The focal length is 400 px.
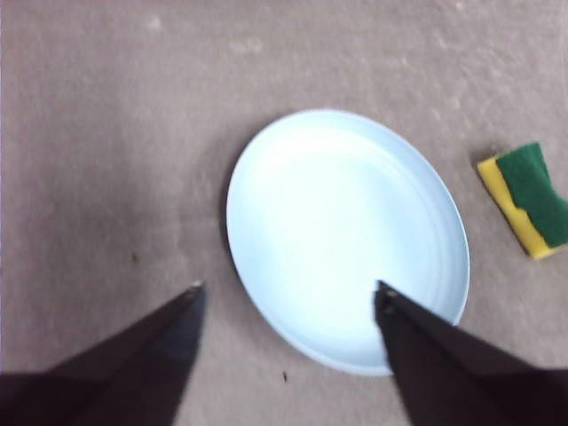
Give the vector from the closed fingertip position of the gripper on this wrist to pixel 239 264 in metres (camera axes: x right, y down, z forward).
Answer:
(-0.035, 0.004, 0.142)

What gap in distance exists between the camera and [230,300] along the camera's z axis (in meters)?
0.277

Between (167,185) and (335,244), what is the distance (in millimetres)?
135

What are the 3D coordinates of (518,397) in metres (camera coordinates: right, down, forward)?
(0.036, 0.029, 0.065)

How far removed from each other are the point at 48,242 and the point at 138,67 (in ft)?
0.507

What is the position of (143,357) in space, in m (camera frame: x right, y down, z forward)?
(-0.032, 0.031, 0.088)

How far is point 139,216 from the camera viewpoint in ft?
0.909

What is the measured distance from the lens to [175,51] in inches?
13.48

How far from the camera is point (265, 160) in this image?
30.7 centimetres

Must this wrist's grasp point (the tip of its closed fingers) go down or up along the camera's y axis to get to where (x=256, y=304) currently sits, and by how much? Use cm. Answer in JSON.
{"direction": "down", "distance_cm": 2.9}

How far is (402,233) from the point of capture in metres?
0.347

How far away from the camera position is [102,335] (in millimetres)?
242

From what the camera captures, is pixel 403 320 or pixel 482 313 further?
pixel 482 313

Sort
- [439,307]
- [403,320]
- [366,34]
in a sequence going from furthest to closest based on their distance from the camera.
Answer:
[366,34]
[439,307]
[403,320]

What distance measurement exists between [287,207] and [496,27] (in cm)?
43.4

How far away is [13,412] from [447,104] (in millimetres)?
468

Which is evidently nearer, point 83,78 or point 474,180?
point 83,78

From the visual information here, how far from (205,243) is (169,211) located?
34 millimetres

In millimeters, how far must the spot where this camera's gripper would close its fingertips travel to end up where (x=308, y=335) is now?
167

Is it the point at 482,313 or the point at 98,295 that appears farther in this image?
the point at 482,313

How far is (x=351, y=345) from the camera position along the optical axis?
0.291 metres

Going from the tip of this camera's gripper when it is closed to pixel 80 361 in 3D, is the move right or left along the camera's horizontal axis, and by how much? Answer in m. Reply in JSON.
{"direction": "left", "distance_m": 0.044}

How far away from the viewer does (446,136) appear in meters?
0.424

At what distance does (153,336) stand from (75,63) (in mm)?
286

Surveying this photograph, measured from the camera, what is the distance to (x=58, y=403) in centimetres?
6.2

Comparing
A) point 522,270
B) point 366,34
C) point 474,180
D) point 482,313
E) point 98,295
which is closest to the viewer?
point 98,295

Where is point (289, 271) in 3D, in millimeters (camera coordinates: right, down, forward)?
(-1, 42, 297)
